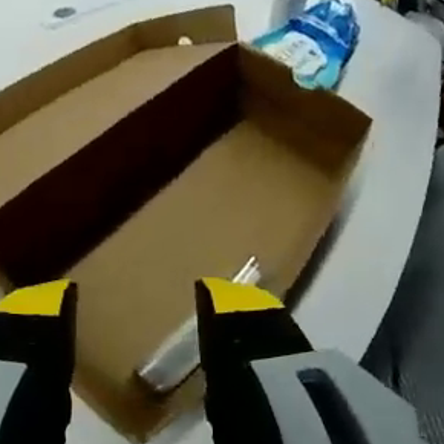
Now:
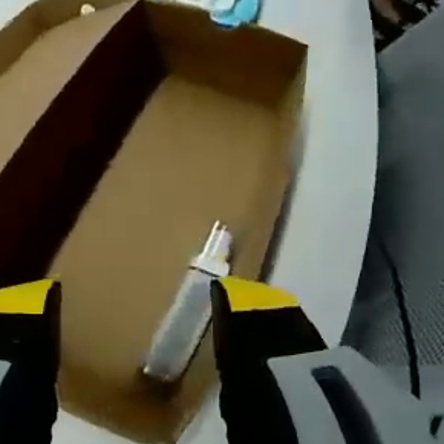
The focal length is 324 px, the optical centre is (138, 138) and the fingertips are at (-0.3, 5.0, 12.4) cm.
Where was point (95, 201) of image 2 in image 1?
[146, 211]
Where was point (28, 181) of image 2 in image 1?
[94, 171]
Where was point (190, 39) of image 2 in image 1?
[271, 89]
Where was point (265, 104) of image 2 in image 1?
[322, 166]
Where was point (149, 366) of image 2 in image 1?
[146, 371]
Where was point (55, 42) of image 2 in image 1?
[149, 61]
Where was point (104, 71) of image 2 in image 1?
[189, 97]
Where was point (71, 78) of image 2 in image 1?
[155, 96]
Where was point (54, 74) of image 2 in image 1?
[141, 88]
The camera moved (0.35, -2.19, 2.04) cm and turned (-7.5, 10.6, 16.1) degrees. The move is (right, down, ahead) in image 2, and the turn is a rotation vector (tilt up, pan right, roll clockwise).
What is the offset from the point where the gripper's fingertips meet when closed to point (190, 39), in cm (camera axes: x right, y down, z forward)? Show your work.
In image 1: (271, 89)
Lens distortion: significant, but it mostly cancels in the depth
Without the rotation = (271, 89) rotated by (7.5, -10.6, -16.1) degrees = (185, 22)
Disparity in y = 22 - 39 = -17 px
Pixels from centre = 22 - 138 = -116 px
Depth = (focal length × move down - pixels from centre × move ahead) / disparity = (324 × (-2.19) - (-116) × 2.04) / (-17) = (-709.56 - (-236.64)) / (-17) = -472.92 / (-17) = 27.8 cm
Right of the camera ≈ 4.6 cm
Down from the camera ≈ -8.9 cm
Offset = (right, down, depth) - fingertips = (4.6, -8.9, 27.8) - (-0.3, 5.0, 12.4) = (4.9, -13.9, 15.4) cm
Between the fingers? no
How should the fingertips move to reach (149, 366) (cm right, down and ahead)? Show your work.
In image 1: (146, 371)
Lens distortion: too large to triangulate
Depth ≈ 16.9 cm
Right of the camera ≈ 0.7 cm
Down from the camera ≈ 14.5 cm
Offset = (right, down, depth) - fingertips = (0.7, 14.5, 16.9) - (-0.3, 5.0, 12.4) = (1.0, 9.5, 4.5) cm
Between the fingers? no
